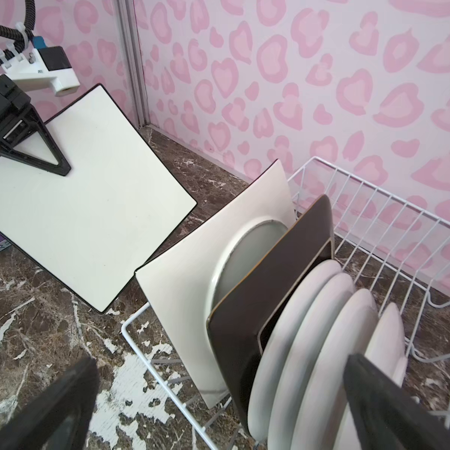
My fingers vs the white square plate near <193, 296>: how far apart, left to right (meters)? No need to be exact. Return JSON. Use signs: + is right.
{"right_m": -0.02}

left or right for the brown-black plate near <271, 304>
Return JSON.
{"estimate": "right"}

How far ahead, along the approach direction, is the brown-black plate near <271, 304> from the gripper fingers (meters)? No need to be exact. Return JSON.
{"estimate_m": 0.10}

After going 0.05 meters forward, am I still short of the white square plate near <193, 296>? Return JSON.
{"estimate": true}

